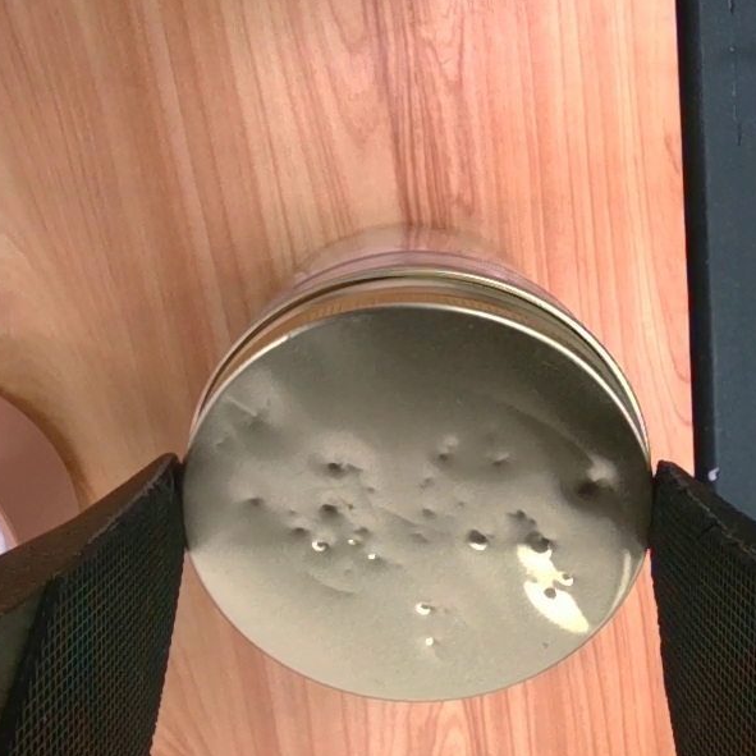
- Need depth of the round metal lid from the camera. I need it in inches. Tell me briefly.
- Somewhere near 5.2 inches.
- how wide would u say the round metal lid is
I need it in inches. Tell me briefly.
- Somewhere near 3.0 inches.
